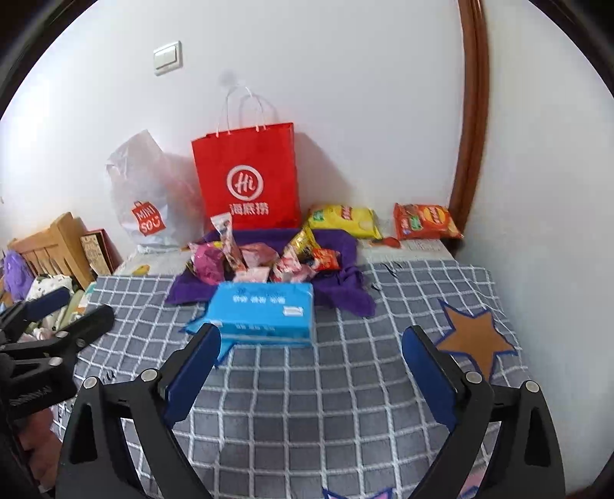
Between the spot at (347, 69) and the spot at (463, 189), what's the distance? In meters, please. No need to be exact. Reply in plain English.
The spot at (347, 69) and the spot at (463, 189) sit about 0.45 meters from each other.
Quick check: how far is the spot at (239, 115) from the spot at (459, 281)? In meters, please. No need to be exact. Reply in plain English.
The real-world distance between the spot at (239, 115) and the spot at (459, 281) is approximately 0.64 meters.
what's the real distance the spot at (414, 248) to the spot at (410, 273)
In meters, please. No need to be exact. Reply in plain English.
Straight-line distance, the spot at (414, 248) to the spot at (410, 273): 0.12 meters.
